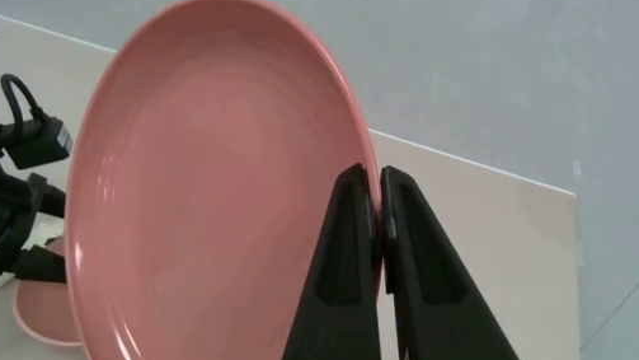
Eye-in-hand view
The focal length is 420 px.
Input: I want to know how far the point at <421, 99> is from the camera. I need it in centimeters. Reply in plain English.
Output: The distance between the lens and the point at <421, 99> is 69.8 centimeters.
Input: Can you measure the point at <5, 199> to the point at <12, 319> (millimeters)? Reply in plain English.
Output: A straight line from the point at <5, 199> to the point at <12, 319> would be 142 millimeters long.
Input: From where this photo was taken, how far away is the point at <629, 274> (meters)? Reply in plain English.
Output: Seen from the camera, the point at <629, 274> lies at a depth of 0.692 meters.
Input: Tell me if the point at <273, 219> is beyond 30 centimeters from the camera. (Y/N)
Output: N
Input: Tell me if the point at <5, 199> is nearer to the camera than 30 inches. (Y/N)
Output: Y
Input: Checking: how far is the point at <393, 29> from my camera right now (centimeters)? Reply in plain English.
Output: In camera coordinates, the point at <393, 29> has a depth of 65.5 centimeters.
